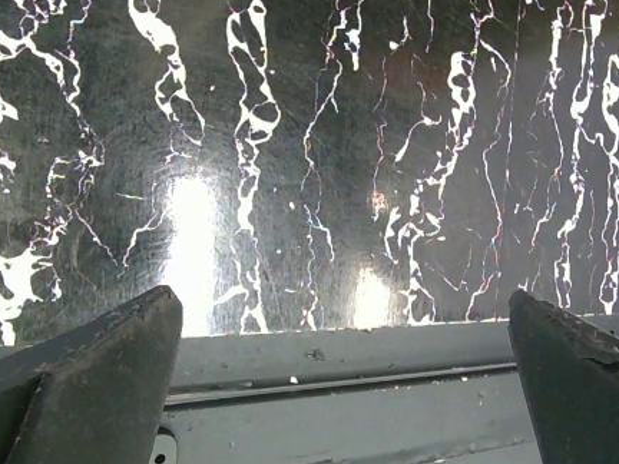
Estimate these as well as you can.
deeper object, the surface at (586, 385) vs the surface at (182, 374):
the surface at (182, 374)
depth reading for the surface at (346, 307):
37.9 centimetres
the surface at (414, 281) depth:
40.0 centimetres
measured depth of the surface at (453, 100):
40.4 centimetres
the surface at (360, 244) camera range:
38.0 centimetres
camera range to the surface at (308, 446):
37.2 centimetres
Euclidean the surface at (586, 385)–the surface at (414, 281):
30.2 centimetres
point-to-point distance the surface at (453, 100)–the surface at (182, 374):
26.6 centimetres
